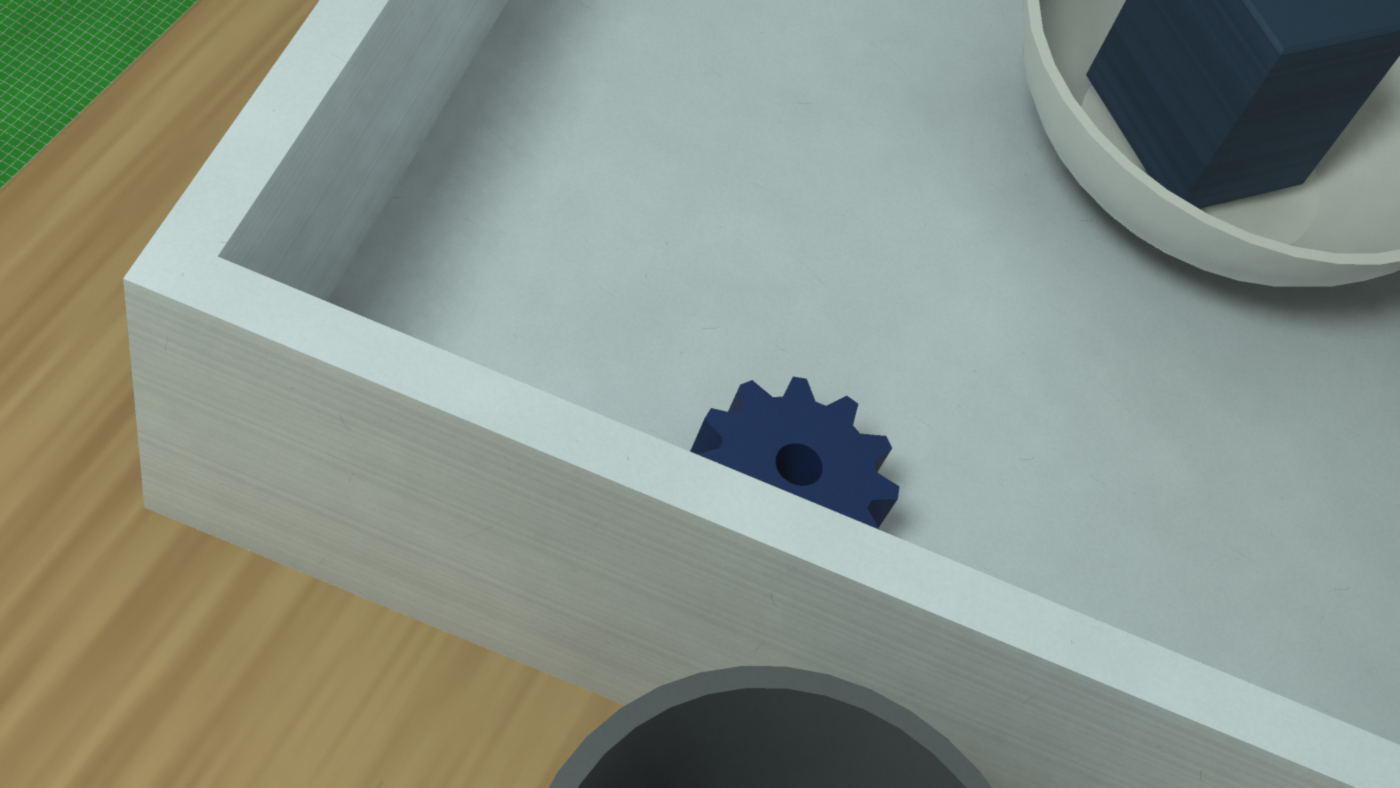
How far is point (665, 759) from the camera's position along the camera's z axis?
222 mm

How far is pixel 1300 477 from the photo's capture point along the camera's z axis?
0.391m

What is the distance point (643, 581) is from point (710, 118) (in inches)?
6.22

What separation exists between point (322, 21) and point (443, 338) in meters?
0.079

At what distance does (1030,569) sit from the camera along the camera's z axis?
0.360 meters

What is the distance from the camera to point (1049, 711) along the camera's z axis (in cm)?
27.7

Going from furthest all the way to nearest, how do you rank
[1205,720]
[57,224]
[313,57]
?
[57,224], [313,57], [1205,720]

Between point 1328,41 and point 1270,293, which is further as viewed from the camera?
point 1270,293

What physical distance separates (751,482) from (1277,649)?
0.507 feet

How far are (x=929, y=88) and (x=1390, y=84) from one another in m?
0.122

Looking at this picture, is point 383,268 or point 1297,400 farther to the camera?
point 1297,400

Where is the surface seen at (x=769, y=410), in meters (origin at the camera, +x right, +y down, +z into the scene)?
(0.014, 0.003, 0.339)

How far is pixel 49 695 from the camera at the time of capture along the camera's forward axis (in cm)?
30.2

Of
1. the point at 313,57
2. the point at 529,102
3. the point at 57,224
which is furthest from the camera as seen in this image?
the point at 529,102

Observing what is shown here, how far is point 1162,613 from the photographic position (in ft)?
1.186

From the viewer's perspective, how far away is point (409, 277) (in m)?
0.364

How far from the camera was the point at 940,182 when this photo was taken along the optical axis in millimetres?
415

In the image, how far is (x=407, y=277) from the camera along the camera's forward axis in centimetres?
36.4

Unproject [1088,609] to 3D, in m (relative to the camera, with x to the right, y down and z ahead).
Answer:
(0.082, 0.046, 0.358)

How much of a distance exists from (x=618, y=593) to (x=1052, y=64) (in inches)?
6.84

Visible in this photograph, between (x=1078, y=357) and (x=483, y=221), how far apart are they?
0.463 feet

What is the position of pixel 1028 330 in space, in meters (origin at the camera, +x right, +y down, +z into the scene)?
(0.077, -0.015, 0.396)
